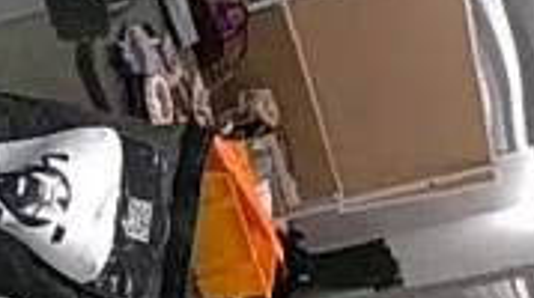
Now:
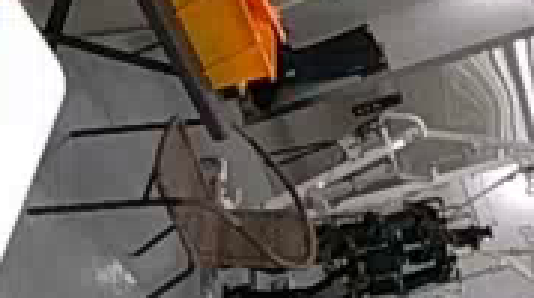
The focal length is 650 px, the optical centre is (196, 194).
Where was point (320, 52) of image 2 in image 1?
[335, 260]
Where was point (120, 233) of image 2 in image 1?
out of view
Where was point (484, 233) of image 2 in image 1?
out of view
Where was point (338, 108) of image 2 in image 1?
out of view
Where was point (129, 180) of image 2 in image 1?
out of view
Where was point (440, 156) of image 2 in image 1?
out of view
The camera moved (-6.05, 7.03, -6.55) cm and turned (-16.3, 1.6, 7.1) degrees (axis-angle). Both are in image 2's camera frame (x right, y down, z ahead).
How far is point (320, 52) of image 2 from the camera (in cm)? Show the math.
In image 1: (335, 260)
Lens distortion: small
Without the rotation = (335, 260) rotated by (16.3, -1.6, -7.1) degrees = (314, 57)
Disparity in x = 314 − 320 = -6 px, too small to triangulate
Depth ≈ 514.5 cm
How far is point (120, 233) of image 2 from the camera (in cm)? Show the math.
In image 1: out of view, so can't triangulate
Depth ≈ 261.8 cm
